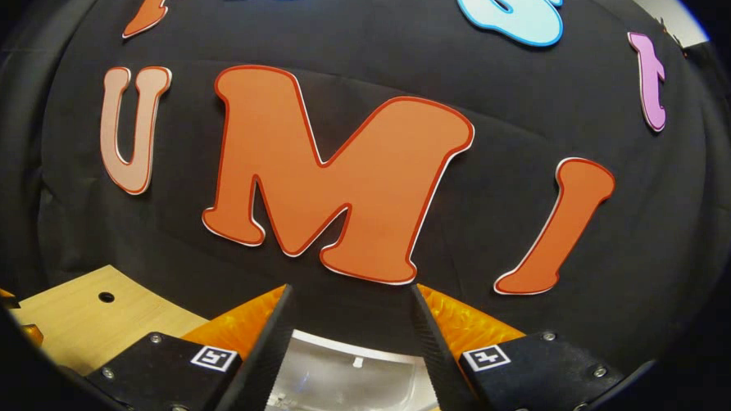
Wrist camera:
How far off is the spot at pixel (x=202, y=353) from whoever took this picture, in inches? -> 2.5 in
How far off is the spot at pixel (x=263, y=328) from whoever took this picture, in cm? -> 9.8 cm
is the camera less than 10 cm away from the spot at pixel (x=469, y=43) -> No
